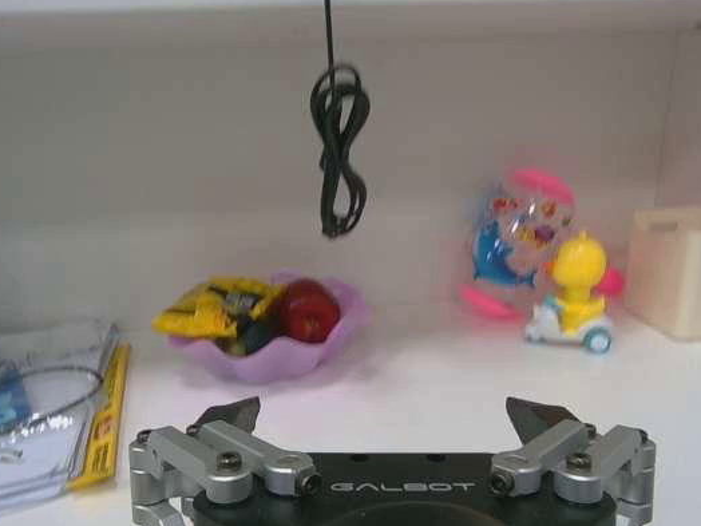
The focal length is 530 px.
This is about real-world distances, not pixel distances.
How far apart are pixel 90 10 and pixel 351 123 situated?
188 millimetres

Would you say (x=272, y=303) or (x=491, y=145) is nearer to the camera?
(x=272, y=303)

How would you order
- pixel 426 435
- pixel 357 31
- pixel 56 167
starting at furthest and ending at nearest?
pixel 56 167, pixel 357 31, pixel 426 435

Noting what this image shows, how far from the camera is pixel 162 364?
562 mm

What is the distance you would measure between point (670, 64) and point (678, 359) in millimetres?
377

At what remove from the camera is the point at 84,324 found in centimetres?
63.0

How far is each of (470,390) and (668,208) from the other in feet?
1.359

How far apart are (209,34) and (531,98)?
1.263 feet

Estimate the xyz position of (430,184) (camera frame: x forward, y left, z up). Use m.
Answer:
(0.660, -0.100, 0.098)

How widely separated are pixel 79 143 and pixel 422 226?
41.2 centimetres

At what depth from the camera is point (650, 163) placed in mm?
692

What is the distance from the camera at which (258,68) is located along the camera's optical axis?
59.4 cm

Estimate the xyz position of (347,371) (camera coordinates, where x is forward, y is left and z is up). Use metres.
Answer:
(0.531, 0.003, -0.111)

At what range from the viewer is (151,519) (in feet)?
0.539

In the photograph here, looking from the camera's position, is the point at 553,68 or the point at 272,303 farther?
the point at 553,68

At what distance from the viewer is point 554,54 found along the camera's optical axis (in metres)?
0.632

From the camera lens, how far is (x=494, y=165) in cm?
66.4

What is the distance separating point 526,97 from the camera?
64.3cm

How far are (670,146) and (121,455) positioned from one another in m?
0.719

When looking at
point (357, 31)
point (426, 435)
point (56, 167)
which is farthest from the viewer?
point (56, 167)

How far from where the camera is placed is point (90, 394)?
47.0 centimetres

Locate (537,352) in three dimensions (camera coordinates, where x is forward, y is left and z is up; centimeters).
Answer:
(54.9, -19.9, -9.6)

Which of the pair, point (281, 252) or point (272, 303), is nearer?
point (272, 303)
